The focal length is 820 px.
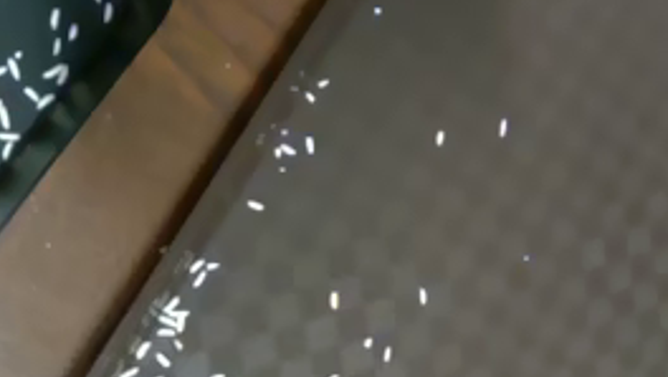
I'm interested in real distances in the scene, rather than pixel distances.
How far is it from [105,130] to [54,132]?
0.69 inches

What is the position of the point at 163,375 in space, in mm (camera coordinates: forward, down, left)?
(284, 66, 60)

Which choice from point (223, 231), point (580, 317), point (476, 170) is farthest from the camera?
point (580, 317)

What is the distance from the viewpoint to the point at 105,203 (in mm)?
276

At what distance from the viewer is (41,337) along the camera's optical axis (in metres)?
0.269

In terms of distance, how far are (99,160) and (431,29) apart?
135 millimetres

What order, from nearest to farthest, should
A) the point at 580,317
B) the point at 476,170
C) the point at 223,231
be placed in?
the point at 223,231 → the point at 476,170 → the point at 580,317

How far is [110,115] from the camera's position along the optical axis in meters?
0.276

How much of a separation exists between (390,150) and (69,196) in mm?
120

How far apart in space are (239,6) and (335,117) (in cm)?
5.3

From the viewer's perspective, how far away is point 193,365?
0.946 feet

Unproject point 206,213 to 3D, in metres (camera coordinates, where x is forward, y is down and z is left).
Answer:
(0.281, 0.009, 0.045)

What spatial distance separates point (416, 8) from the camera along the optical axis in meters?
0.318

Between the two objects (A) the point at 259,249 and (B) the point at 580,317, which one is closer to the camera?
(A) the point at 259,249

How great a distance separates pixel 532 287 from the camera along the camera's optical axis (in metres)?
0.345

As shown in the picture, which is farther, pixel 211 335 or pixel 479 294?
pixel 479 294

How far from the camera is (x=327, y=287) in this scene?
0.308m

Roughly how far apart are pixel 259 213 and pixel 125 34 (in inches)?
3.05

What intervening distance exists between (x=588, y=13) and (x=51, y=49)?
0.709 feet

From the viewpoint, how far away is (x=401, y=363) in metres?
0.322

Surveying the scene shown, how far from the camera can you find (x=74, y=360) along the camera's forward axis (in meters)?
0.274

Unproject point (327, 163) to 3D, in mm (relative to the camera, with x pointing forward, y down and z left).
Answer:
(305, -9, 3)

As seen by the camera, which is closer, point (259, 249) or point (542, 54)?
point (259, 249)
